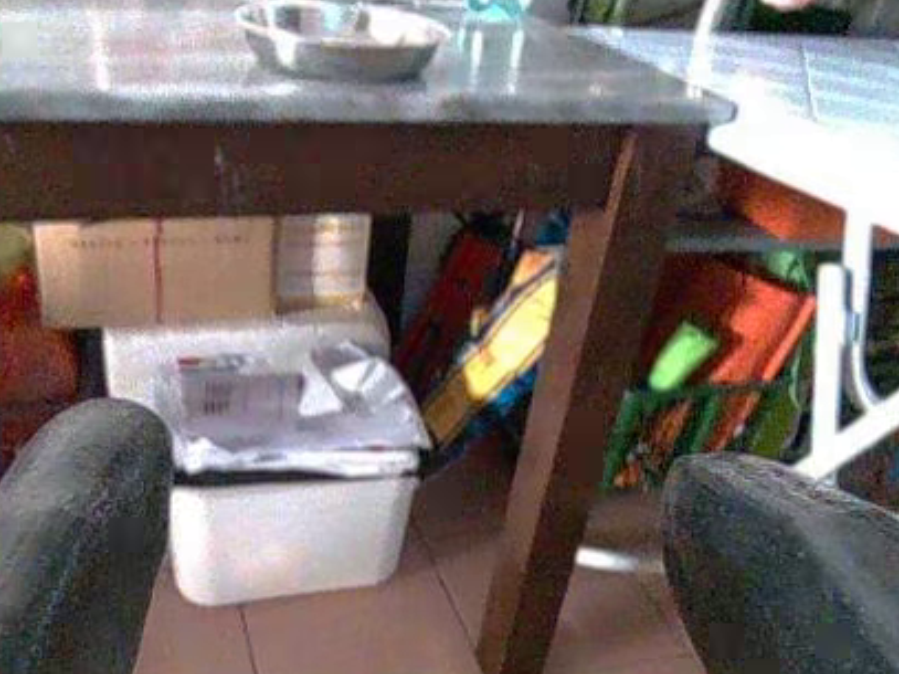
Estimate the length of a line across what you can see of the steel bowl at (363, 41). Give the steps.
Real size: about 13.3 cm
Opposite edges: (247, 35), (436, 46)
Apparent size = sqrt((436 - 247)^2 + (46 - 35)^2) = 189 px
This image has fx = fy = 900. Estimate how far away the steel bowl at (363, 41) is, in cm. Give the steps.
Distance from the camera = focal length * real size / apparent size = 900 * 13.3 / 189 = 63.3 cm
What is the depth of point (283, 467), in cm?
103.5
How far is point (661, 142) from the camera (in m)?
0.712
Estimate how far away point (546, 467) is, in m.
0.899
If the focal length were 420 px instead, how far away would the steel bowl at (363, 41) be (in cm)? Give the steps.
Distance from the camera = focal length * real size / apparent size = 420 * 13.3 / 189 = 29.6 cm
